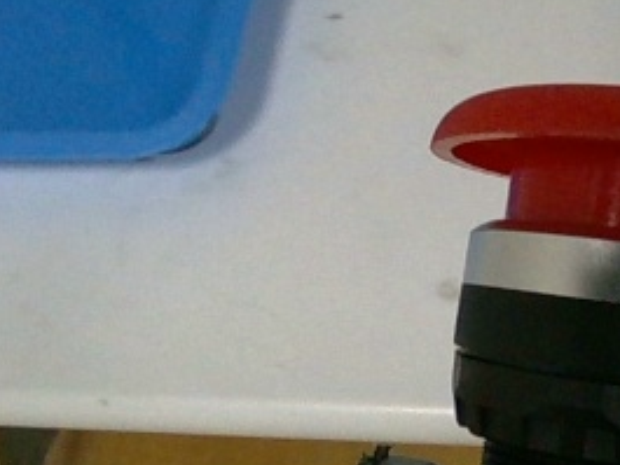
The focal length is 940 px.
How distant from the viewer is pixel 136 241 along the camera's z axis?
410 millimetres

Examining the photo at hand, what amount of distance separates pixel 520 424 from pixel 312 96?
1.184ft

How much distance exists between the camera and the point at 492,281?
7.9 centimetres

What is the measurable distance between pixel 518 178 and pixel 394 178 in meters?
0.310

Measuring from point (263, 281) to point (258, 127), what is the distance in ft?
0.262

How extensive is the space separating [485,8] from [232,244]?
6.26 inches

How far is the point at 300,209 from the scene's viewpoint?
396mm

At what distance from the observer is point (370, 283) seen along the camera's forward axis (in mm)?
367

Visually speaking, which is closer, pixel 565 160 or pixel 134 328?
pixel 565 160

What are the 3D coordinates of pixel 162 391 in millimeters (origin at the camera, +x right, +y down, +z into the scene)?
(-55, 61, 366)

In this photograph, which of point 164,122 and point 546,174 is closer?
point 546,174

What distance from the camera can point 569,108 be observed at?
75 millimetres

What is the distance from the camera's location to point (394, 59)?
0.426 m

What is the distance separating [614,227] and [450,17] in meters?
0.371

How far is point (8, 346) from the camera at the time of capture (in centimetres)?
39.9

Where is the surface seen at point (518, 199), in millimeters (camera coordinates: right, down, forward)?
(19, -3, 82)

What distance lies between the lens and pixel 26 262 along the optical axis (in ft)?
1.383

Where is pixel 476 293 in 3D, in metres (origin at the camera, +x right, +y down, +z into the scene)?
(0.015, 0.005, 0.081)

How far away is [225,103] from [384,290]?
0.422ft

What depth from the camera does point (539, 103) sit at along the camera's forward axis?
7.6 centimetres
